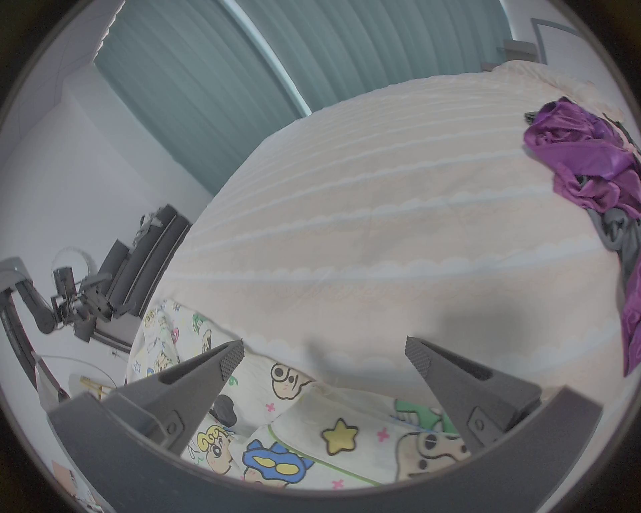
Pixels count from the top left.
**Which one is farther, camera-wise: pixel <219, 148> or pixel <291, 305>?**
pixel <219, 148>

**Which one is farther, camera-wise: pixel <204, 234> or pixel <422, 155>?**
pixel <204, 234>

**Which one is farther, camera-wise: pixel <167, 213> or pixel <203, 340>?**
pixel <167, 213>

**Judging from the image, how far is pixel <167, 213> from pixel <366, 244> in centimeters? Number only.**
219.1

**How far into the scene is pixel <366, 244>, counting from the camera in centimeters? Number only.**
16.3

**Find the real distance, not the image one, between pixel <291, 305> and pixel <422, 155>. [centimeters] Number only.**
25.8

